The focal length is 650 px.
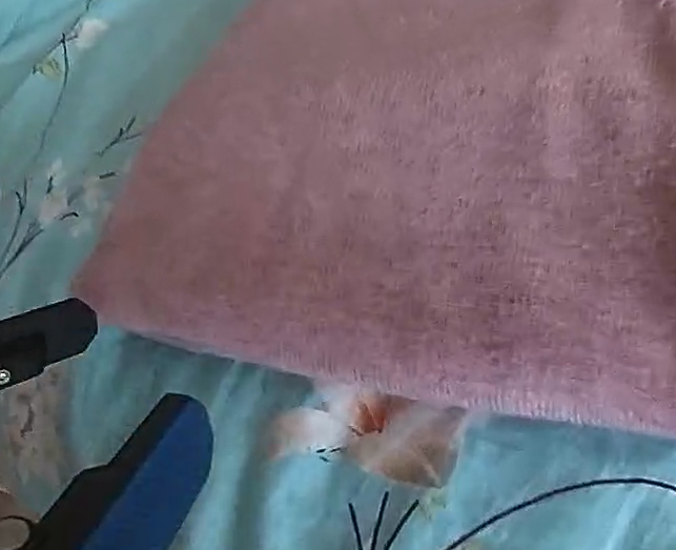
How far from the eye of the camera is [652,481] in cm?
14.6

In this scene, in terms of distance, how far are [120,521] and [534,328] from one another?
0.103 meters

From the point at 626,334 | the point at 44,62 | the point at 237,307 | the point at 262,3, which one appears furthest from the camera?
the point at 44,62

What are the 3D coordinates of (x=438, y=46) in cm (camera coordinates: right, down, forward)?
(3.0, -7.0, 18.9)

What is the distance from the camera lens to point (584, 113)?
0.155 meters

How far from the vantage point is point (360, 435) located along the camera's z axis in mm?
186

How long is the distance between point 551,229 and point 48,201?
0.268 meters

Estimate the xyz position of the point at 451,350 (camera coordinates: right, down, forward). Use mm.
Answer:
(27, 18, 155)

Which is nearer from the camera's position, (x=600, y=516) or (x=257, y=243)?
(x=600, y=516)

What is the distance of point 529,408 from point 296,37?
0.519 feet

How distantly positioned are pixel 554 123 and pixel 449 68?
0.126ft

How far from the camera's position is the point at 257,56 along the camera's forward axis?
0.234 meters

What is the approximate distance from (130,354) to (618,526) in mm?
181

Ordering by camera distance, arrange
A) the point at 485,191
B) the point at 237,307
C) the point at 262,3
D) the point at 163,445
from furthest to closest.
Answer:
the point at 262,3, the point at 237,307, the point at 485,191, the point at 163,445

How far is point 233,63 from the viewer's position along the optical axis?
0.240 m

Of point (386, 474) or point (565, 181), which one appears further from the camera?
point (386, 474)

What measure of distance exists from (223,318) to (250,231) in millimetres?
27

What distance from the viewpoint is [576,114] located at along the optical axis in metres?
0.156

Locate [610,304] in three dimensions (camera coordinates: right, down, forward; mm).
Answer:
(63, 8, 142)

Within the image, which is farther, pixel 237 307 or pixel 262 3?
pixel 262 3

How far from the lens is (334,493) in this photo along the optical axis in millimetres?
179

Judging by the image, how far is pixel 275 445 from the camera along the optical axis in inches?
7.60

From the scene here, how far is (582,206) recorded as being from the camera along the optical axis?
15.2 centimetres
